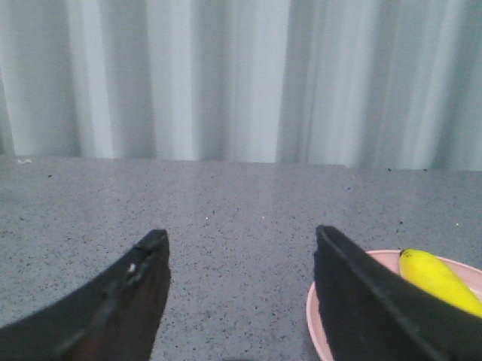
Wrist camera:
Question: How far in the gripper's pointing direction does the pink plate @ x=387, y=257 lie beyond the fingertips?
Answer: Estimated 22.2 cm.

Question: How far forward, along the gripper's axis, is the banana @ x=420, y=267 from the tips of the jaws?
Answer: The banana @ x=420, y=267: 18.3 cm.

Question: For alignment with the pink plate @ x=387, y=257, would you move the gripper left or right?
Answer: I'd say right.

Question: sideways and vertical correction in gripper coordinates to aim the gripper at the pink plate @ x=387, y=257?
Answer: Move the gripper 15.1 cm to the right and 14.8 cm down.

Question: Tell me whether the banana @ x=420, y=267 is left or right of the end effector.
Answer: Confirmed: right.

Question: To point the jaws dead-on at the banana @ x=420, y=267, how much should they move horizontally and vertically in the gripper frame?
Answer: To line the gripper up with the banana @ x=420, y=267 in its own frame, it should move 16.4 cm to the right and 13.2 cm down.

